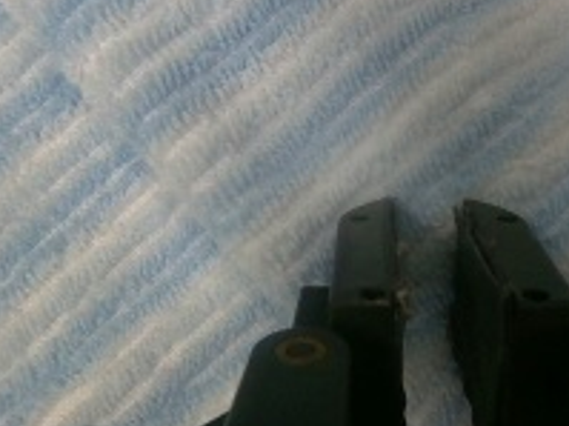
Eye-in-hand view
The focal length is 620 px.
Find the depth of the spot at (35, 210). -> Somewhere near 10.1 cm.
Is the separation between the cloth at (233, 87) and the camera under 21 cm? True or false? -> true
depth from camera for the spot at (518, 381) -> Roughly 7.2 cm.
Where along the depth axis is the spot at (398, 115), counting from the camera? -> Roughly 9.8 cm from the viewpoint.
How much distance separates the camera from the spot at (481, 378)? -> Approximately 8.0 cm.
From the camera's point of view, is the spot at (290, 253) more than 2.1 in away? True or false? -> true
